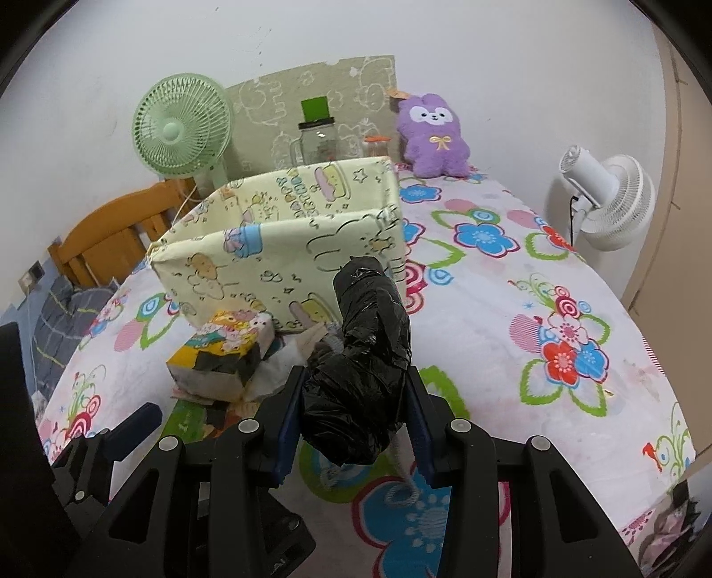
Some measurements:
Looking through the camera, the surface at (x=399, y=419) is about 10.5 centimeters away.
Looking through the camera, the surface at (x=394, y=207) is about 14.5 centimeters away.
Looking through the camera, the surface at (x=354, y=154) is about 58.9 centimeters away.
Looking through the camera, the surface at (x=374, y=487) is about 12.5 centimeters away.
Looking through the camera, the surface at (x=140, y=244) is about 70.8 centimeters away.
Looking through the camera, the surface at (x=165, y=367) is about 21.0 centimeters away.
